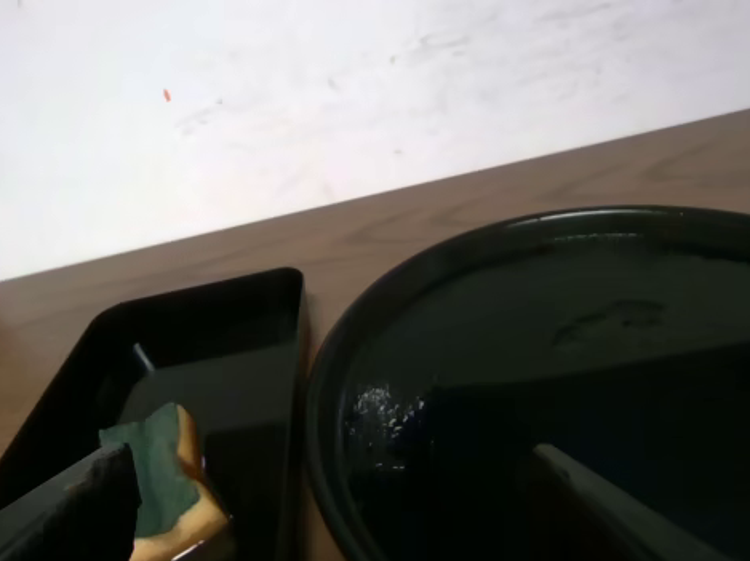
The lateral shift required before the jaws line up with the rectangular tray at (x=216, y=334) is 9.5cm left.
